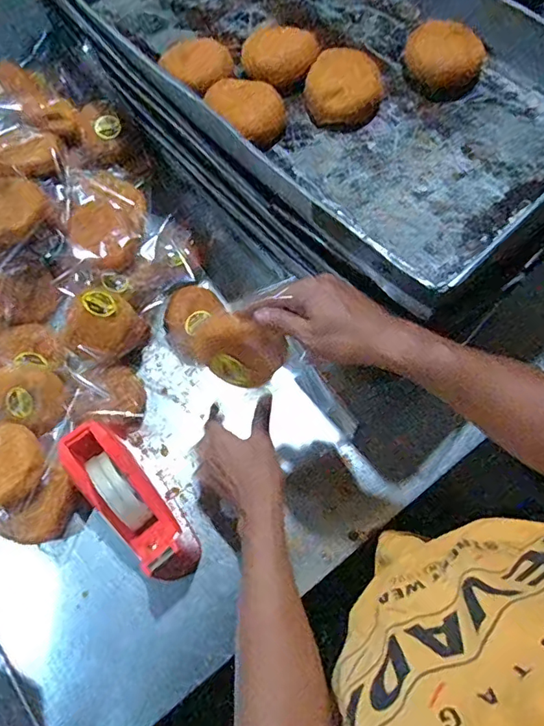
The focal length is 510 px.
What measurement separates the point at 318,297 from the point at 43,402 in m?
0.422

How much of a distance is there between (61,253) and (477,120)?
0.577 metres

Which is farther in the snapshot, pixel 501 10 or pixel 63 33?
pixel 63 33

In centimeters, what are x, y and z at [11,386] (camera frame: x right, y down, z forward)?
(-33.0, 3.0, 66.0)

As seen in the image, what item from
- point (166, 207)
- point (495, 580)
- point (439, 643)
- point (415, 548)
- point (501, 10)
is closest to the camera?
point (439, 643)

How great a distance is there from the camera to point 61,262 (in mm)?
723

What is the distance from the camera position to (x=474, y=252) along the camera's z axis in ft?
1.735

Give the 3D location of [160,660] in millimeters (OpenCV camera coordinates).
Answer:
(-134, 360, 620)

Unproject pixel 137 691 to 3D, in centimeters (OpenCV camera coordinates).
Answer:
(-16.0, 39.1, 61.1)

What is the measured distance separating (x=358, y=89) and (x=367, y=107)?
0.076 ft

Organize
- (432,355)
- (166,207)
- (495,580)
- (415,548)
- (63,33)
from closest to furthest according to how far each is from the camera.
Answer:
(495,580)
(432,355)
(415,548)
(166,207)
(63,33)

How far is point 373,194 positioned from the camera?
584 millimetres

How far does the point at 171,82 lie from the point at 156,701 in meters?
0.732

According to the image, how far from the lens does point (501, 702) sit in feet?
0.794

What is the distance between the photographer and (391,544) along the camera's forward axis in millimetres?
583

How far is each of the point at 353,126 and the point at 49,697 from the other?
0.787m

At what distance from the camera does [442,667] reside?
303 mm

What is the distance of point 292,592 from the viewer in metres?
0.498

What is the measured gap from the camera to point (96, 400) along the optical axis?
0.681 metres

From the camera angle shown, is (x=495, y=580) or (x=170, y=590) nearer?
(x=495, y=580)

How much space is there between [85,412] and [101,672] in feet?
1.033

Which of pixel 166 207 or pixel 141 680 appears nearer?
pixel 141 680

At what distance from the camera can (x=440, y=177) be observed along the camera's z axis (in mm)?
588
